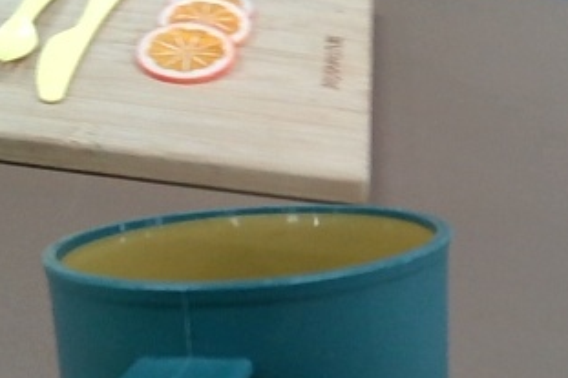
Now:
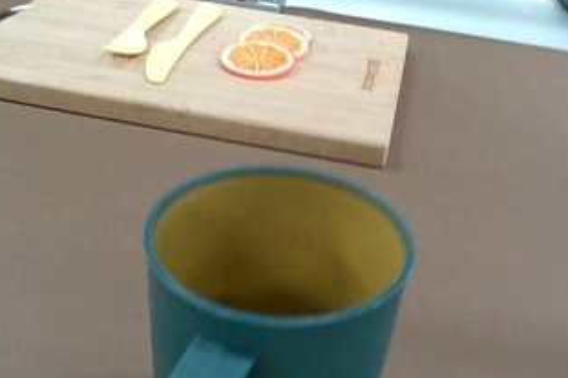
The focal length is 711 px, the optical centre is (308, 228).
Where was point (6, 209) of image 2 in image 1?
out of view
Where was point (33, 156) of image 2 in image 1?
out of view
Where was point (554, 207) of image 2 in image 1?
out of view
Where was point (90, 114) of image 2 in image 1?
out of view
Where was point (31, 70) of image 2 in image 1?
out of view
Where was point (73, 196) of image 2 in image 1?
out of view
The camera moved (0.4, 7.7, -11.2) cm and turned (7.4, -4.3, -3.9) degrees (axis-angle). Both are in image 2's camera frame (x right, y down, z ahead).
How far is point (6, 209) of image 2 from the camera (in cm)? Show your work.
Match in image 1: out of view, so can't triangulate
Depth by eye ≈ 37.7 cm
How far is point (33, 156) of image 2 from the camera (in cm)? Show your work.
Match in image 1: out of view, so can't triangulate
Depth by eye ≈ 42.7 cm
